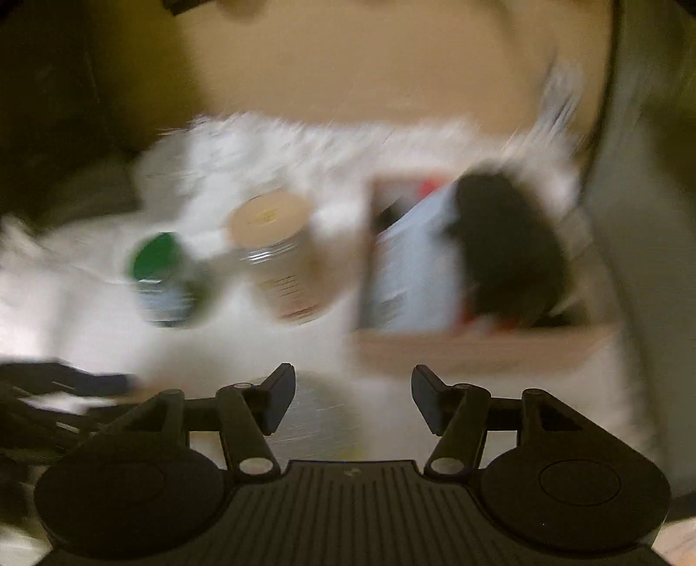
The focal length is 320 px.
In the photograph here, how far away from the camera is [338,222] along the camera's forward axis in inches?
14.99

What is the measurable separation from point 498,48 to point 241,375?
438 millimetres

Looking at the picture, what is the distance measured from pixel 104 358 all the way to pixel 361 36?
0.485m

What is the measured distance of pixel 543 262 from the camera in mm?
205

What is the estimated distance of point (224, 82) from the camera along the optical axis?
31.9 centimetres

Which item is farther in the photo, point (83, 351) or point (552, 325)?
point (83, 351)

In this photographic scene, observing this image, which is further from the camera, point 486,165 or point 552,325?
point 486,165

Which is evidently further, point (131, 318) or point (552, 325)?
point (131, 318)

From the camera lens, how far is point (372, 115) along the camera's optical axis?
349mm

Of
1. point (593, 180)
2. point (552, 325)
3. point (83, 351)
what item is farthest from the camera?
point (83, 351)

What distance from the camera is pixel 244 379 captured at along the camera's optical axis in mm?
274

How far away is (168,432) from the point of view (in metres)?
0.062

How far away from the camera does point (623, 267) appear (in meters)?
0.226

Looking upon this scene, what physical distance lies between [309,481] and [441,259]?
0.678 ft

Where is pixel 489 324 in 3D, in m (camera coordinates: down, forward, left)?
(0.018, 0.211, -0.093)

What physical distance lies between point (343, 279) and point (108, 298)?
32.8 centimetres

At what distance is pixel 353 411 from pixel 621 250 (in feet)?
0.952

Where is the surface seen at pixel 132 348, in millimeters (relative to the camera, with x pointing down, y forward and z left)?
(59, 313, 261)

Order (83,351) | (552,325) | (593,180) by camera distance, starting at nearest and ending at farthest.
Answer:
(552,325), (593,180), (83,351)

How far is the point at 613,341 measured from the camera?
0.232 meters

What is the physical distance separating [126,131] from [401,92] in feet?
1.333

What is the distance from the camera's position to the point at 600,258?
260 mm

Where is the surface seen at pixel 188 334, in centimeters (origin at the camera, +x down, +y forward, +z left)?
(3.9, 31.3, 17.8)
